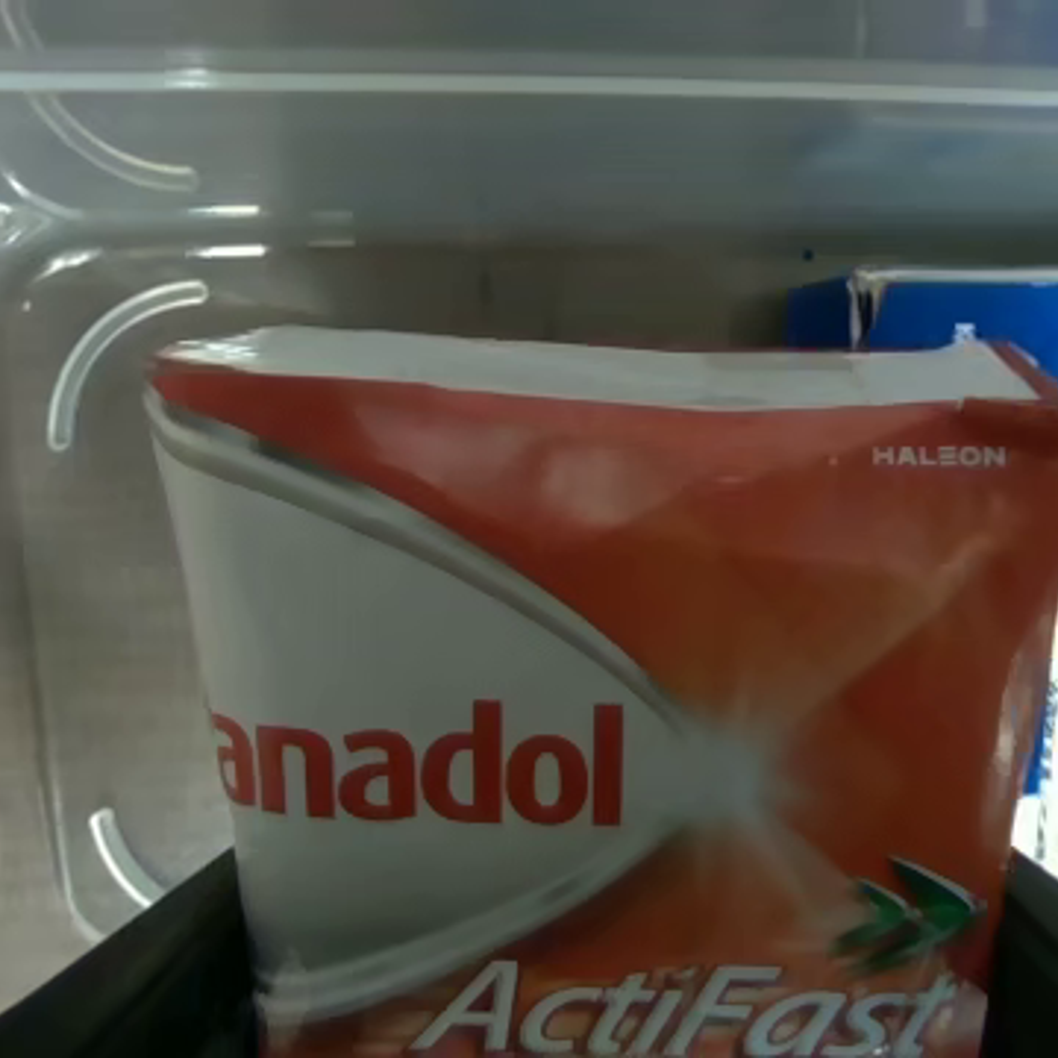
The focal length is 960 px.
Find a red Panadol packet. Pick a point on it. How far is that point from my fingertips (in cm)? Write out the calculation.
Where the fingertips would meet: at (585, 868), depth ≈ 9.5 cm
Red Panadol packet: at (624, 598), depth ≈ 6.3 cm
Ahead = object depth - fingertip depth = 6.3 - 9.5 = -3.2 cm
Right of the fingertips ≈ 0.3 cm
Down from the fingertips ≈ -2.9 cm
Straight-line distance = √(ahead² + right² + down²) = √((-3.2)² + 0.3² + (-2.9)²) = 4.3 cm
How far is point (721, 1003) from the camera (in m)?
0.07
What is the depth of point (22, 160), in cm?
12.7
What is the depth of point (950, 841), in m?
0.07
